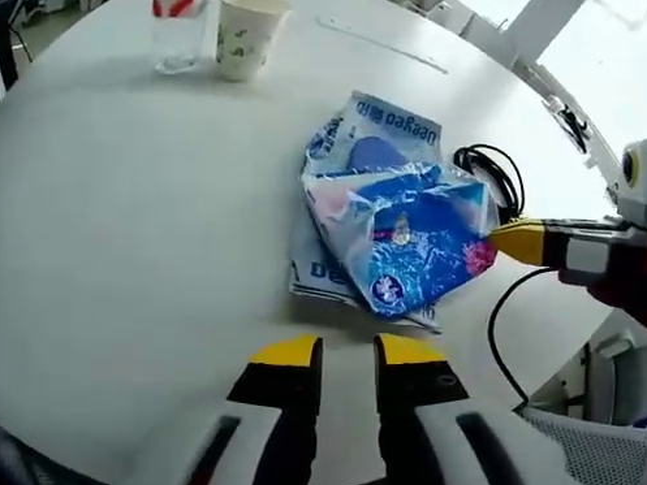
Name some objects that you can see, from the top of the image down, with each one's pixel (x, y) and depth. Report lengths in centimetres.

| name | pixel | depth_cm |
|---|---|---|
| black coiled cable | [473, 159] | 31.3 |
| blue plastic package | [408, 228] | 17.6 |

